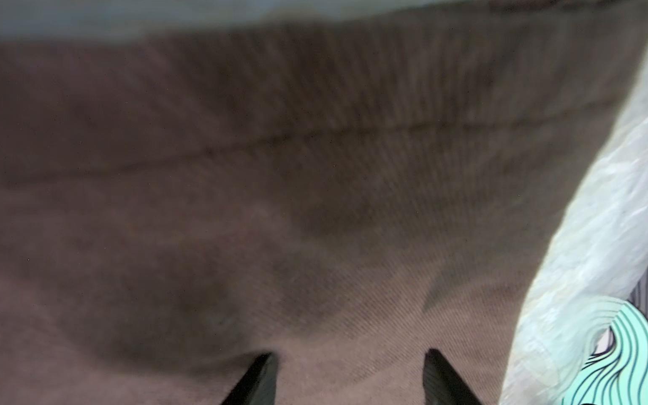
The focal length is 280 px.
What distance is the spot at column 568, row 325 from the camera at? Tell me briefly. 26.3 cm, roughly.
is the spot at column 123, row 28 further away than 7.6 cm from cam No
Need the camera-distance difference: the spot at column 554, row 249 minus the spot at column 619, row 140. Tell me briefly. 2.9 cm.
I'd like the distance from the camera to the spot at column 388, row 25. Answer in a sentence. The camera is 6.2 cm from the spot at column 388, row 25.
I'd like to know which is nearer the camera: the spot at column 256, row 366 or the spot at column 282, row 400. Reply in plain English. The spot at column 256, row 366, by the look of it.
